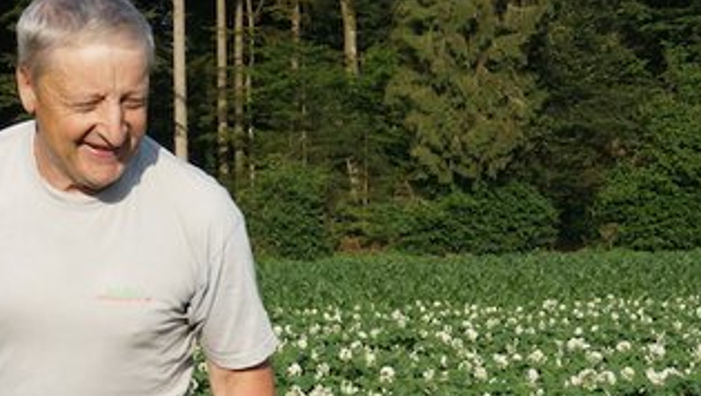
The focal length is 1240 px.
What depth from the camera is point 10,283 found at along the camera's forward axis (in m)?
3.15

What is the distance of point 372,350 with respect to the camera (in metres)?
13.0

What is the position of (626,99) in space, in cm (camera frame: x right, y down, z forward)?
(939, -336, 4327)

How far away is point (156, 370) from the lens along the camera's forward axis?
3.32 metres

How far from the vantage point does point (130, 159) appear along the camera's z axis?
3168mm

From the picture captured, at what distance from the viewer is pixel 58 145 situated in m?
3.07

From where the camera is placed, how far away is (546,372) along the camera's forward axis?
10495 millimetres

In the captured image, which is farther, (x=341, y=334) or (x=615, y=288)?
(x=615, y=288)

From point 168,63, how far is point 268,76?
3504 millimetres

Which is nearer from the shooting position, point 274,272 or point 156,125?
point 274,272

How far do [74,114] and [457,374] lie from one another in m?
7.81

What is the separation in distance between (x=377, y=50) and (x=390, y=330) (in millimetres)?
28700

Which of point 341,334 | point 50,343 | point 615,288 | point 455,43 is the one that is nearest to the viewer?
point 50,343

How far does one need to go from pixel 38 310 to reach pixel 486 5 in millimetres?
34116

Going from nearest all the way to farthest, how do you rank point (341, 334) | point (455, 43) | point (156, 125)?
point (341, 334) < point (455, 43) < point (156, 125)

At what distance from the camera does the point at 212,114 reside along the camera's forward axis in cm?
4421

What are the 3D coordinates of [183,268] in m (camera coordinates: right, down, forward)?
(-0.44, 0.18, 3.26)

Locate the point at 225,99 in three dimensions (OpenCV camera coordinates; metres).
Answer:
(-4.37, -3.47, 43.54)

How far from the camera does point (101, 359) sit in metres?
3.21

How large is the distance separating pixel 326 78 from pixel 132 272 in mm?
38882

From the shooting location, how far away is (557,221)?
3913 centimetres

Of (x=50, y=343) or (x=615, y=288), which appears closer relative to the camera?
(x=50, y=343)

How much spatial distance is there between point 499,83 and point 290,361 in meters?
26.0
